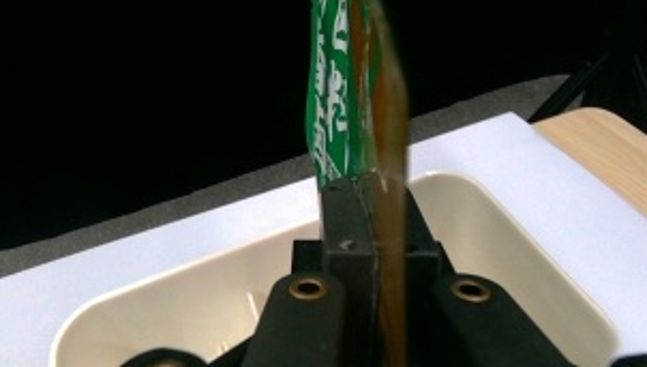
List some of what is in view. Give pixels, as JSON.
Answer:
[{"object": "green snack bag", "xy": [343, 82]}]

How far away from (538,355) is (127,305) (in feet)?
0.738

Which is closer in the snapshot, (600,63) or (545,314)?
(545,314)

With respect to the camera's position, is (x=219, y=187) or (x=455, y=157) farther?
(x=219, y=187)

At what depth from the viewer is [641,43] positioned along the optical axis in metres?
1.183

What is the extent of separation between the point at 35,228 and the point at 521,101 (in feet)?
4.318

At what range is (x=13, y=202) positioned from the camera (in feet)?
3.243

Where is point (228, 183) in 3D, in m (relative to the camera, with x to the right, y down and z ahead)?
(-0.232, 0.000, 1.129)

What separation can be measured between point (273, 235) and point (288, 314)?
18.7 centimetres

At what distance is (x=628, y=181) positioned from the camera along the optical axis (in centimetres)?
41.5

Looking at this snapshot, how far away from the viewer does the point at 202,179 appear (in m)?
1.053

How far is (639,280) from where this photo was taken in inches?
12.46

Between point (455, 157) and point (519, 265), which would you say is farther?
point (455, 157)

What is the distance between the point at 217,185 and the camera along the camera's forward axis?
111.5 cm

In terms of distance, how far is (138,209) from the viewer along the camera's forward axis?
3.538 ft

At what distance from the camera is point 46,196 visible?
992 millimetres

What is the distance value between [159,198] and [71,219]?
0.208 meters

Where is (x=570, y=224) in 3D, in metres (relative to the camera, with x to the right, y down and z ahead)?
(0.188, 0.031, 0.357)
